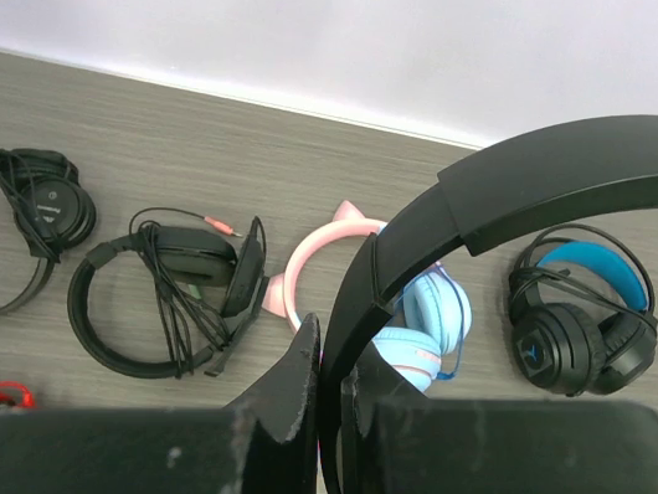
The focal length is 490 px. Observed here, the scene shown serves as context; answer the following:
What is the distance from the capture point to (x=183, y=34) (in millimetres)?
567

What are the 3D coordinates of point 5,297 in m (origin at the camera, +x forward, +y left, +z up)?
(0.491, 0.322, -0.050)

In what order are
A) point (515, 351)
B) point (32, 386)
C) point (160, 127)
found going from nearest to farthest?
point (32, 386) → point (515, 351) → point (160, 127)

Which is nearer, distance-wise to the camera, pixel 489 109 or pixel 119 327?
pixel 119 327

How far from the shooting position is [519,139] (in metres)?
0.088

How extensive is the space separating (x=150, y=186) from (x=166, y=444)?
0.574 meters

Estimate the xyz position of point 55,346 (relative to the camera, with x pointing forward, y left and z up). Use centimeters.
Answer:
(48.2, 26.9, -9.9)

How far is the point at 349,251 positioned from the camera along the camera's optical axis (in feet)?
1.903

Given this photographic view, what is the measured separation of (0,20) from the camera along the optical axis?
57.6 cm

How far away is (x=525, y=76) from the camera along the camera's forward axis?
57.2 centimetres

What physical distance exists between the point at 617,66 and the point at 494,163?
58.1 centimetres

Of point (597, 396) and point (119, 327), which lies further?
point (597, 396)

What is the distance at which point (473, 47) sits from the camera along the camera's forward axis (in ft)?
1.784

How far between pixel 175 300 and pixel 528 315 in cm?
38.2

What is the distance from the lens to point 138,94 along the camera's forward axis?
613mm

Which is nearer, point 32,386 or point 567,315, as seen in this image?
point 32,386

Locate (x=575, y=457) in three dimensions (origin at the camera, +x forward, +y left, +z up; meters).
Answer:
(0.031, -0.017, -0.014)

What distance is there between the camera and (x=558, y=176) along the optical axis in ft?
0.243

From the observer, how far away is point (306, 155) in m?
0.623

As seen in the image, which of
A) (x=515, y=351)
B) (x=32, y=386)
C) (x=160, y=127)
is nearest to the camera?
(x=32, y=386)

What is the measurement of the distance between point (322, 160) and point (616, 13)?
0.352 meters

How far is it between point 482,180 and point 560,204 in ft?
0.049

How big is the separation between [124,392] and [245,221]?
8.75 inches
